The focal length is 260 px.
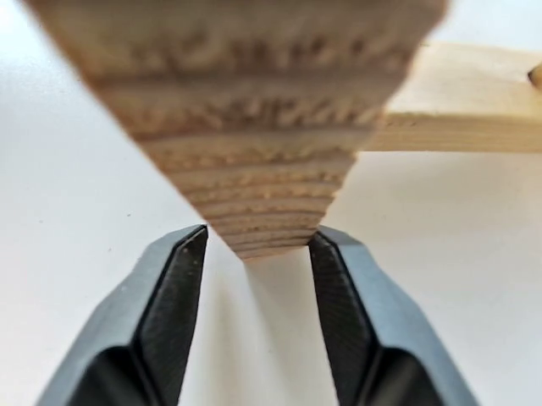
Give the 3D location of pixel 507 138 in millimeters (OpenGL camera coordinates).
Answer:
(99, 32, -105)

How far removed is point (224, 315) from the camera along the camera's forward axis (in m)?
0.105

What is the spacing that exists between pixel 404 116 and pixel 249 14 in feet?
0.252

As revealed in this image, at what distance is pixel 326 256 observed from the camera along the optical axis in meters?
0.075

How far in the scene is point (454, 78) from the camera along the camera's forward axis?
3.82 inches

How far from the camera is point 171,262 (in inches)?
2.73

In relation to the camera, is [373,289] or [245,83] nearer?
[245,83]

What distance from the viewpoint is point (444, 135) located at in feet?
0.326

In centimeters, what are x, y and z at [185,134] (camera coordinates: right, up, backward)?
(-1.3, 1.4, -4.3)

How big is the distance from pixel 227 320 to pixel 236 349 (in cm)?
1.1

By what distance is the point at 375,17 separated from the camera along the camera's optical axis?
32 mm

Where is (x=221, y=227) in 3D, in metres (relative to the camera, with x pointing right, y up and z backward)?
(-0.013, -0.003, -0.072)

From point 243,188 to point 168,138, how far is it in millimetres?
20

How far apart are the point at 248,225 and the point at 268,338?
0.175ft

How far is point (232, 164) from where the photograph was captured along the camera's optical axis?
0.051 meters

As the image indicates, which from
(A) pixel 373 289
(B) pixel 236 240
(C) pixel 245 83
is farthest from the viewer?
(B) pixel 236 240

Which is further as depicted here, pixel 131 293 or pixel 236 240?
pixel 236 240

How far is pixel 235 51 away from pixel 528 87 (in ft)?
0.434

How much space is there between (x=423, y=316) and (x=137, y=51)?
7.1cm

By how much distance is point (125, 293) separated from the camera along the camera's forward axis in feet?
0.200

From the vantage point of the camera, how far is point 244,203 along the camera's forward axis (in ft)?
0.205

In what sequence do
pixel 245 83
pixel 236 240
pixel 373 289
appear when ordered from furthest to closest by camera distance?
pixel 236 240 → pixel 373 289 → pixel 245 83

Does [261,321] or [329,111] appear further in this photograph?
[261,321]
